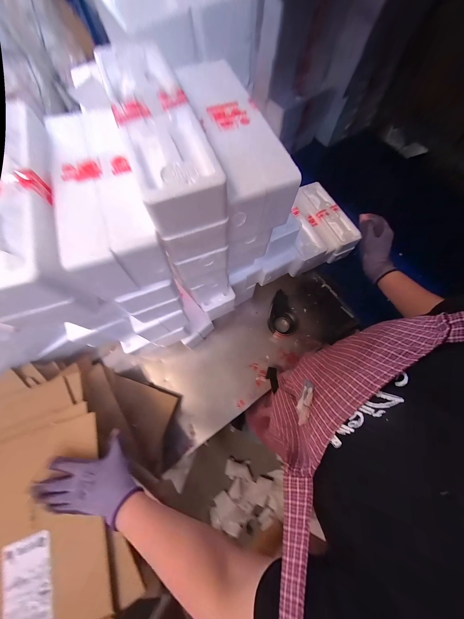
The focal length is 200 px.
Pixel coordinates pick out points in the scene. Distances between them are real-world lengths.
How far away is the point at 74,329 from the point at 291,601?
45.2 centimetres

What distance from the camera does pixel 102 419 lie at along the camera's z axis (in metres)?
0.499

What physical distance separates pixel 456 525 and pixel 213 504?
1.308 metres

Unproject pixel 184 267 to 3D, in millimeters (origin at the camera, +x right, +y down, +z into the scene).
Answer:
(-75, -66, 316)

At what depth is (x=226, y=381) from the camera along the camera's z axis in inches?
26.03

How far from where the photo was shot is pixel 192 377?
0.663 meters

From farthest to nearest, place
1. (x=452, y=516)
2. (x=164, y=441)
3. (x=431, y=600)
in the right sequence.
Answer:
(x=164, y=441)
(x=452, y=516)
(x=431, y=600)

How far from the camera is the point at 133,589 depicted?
1.167 ft

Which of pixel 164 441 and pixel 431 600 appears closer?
pixel 431 600

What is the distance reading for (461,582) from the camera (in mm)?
252

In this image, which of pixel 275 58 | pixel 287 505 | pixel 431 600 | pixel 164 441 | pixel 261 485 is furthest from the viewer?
pixel 261 485

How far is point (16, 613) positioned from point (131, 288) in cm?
58.2

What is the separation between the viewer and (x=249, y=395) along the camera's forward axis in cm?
64.0

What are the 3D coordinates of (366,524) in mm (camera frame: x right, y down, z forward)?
(206, 329, 306)

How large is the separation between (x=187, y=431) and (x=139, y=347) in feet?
0.957

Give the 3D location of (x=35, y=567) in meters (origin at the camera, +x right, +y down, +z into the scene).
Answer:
(-0.352, 0.460, 0.357)

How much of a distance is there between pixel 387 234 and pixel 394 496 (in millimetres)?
502

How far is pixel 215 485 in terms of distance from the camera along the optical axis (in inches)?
49.06

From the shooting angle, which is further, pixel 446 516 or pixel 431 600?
pixel 446 516

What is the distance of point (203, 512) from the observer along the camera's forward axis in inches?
45.41

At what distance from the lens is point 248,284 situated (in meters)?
0.650

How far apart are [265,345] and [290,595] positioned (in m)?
0.609
